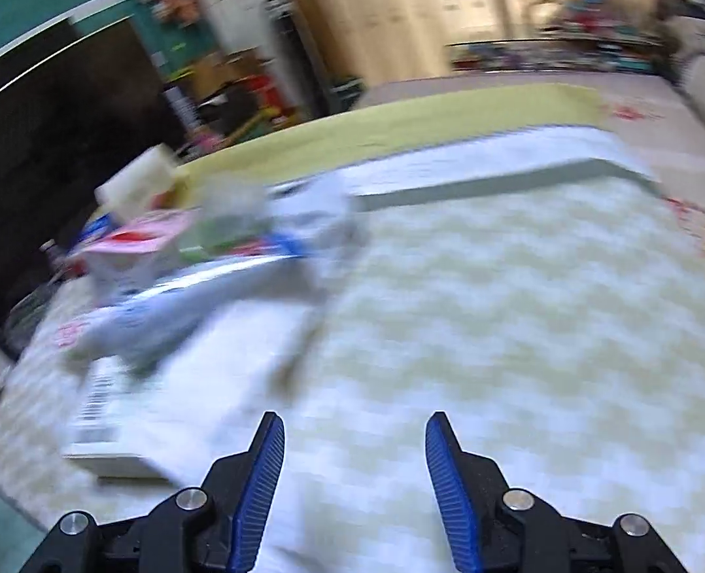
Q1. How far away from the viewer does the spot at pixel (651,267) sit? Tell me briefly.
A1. 17.4 centimetres or so.

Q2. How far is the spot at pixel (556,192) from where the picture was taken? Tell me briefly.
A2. About 23.7 centimetres.

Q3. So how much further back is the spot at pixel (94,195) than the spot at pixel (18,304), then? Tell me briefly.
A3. Approximately 37.6 centimetres.

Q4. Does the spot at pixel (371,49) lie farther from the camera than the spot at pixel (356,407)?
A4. Yes.

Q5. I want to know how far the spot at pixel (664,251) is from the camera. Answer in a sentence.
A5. The spot at pixel (664,251) sits about 17.7 centimetres away.

